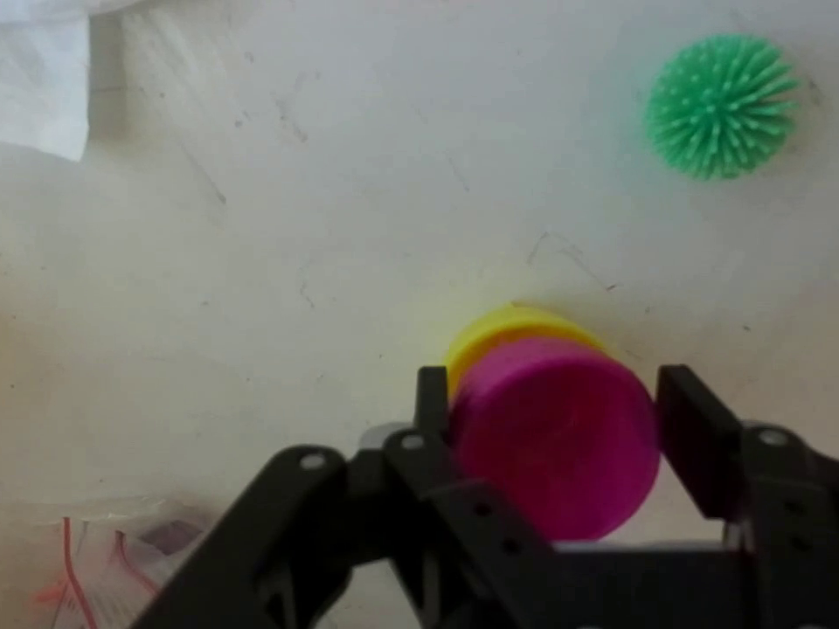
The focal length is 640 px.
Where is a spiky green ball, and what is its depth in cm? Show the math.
Pixel: (721, 107)
Endpoints: (648, 98), (793, 114)
Apparent span = sqrt((793 - 648)^2 + (114 - 98)^2) = 146 px
True span: about 4.0 cm
Distance from the camera = focal length * true span / apparent span = 640 * 4.0 / 146 = 17.5 cm
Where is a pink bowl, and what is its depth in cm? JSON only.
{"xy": [561, 418], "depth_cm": 18.1}
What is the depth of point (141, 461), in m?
0.23
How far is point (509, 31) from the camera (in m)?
0.18
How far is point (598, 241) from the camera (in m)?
0.21
